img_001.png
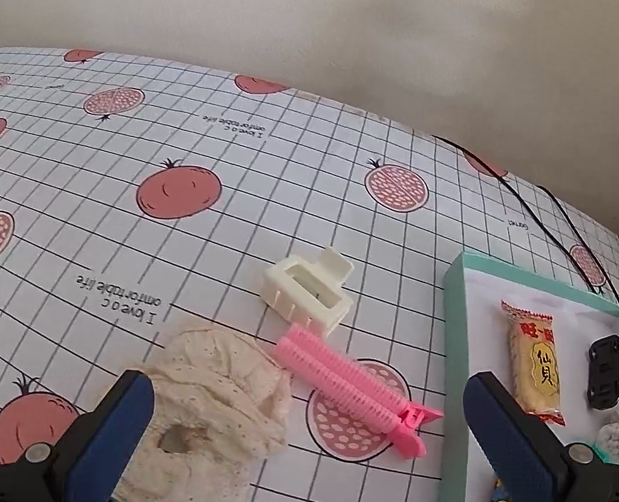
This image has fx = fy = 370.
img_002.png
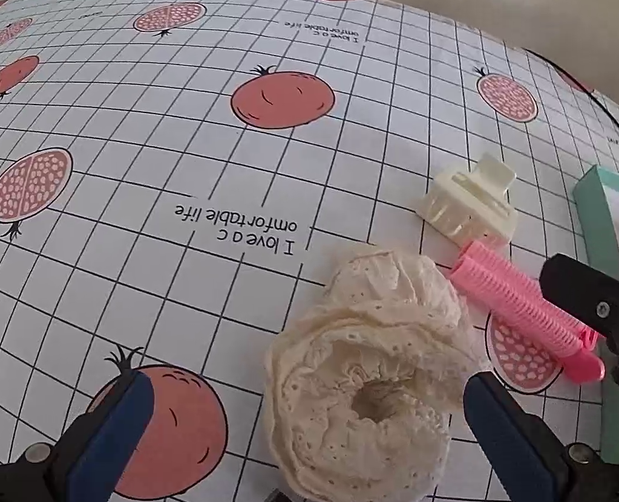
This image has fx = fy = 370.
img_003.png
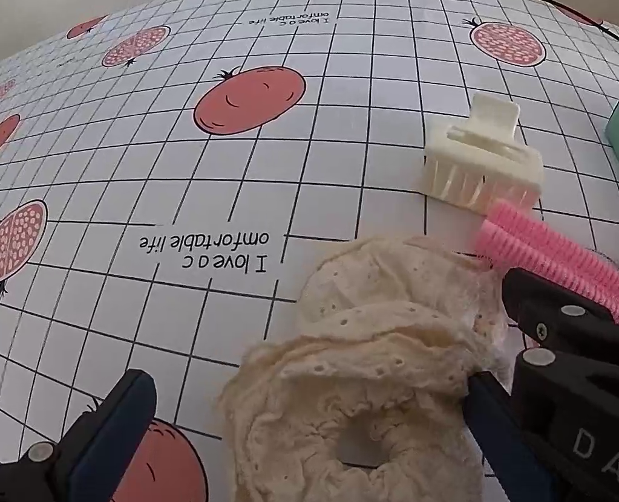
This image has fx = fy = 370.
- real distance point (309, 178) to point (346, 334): 3.8 in
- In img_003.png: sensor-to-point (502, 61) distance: 8.3 in
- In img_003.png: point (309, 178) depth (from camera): 6.9 in
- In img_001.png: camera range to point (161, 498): 5.0 in
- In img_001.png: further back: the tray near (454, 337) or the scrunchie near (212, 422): the tray
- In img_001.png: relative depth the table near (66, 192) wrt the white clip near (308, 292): 1.8 in
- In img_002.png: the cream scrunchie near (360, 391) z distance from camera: 5.2 in
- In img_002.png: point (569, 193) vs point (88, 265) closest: point (88, 265)
